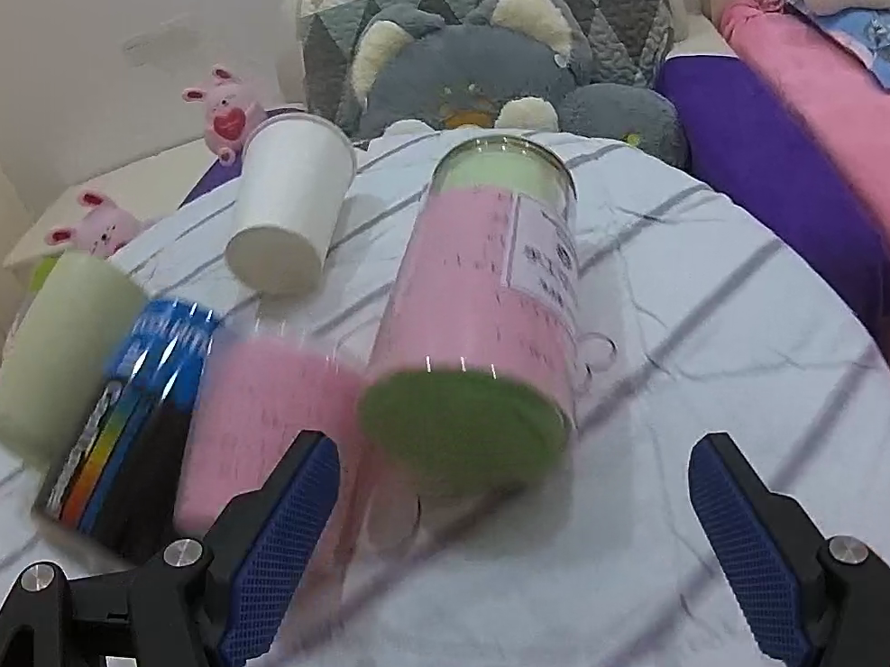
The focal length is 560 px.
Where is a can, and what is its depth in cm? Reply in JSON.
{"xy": [468, 401], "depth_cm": 14.7}
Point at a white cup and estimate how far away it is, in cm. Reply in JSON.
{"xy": [298, 169], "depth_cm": 27.3}
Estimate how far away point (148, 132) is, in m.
1.246
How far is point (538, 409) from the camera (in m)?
0.147
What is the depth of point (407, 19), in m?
0.795
